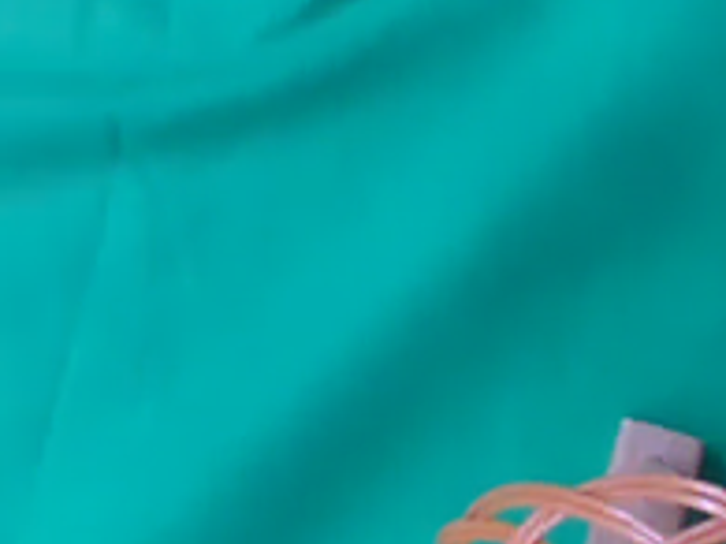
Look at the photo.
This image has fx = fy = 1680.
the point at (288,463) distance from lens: 42.8 centimeters
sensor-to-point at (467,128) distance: 43.0 centimeters
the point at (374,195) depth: 43.2 centimeters
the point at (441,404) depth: 42.5 centimeters
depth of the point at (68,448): 43.6 centimeters
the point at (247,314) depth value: 43.3 centimeters
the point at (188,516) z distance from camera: 43.1 centimeters
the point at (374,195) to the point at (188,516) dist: 9.3 centimeters
